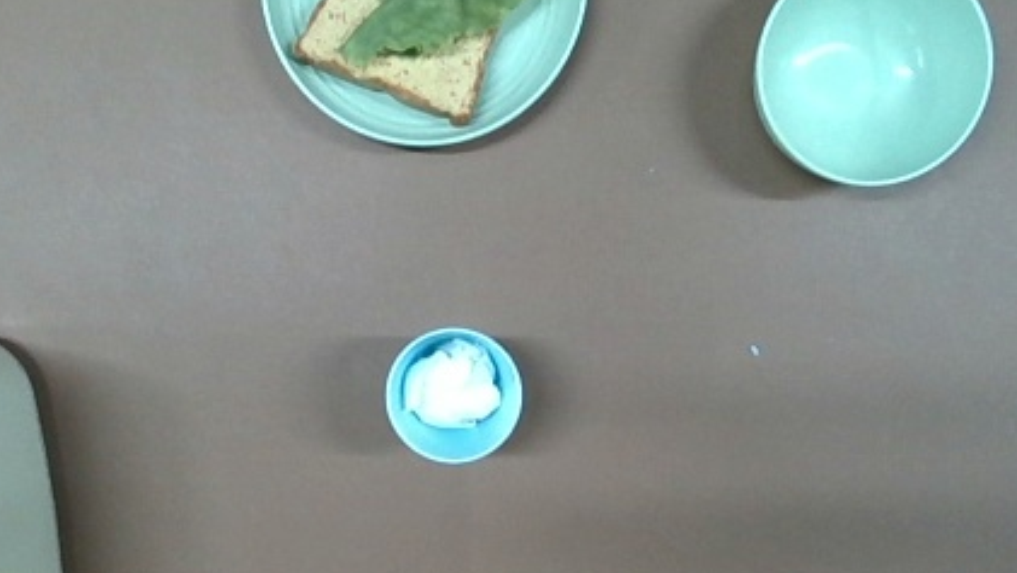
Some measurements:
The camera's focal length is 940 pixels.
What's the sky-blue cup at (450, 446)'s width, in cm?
Around 8 cm across.
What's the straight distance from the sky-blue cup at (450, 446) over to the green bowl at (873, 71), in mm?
349 mm or so.
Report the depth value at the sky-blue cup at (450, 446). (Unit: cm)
The camera is 58 cm from the sky-blue cup at (450, 446).
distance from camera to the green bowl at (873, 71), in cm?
57 cm or so.
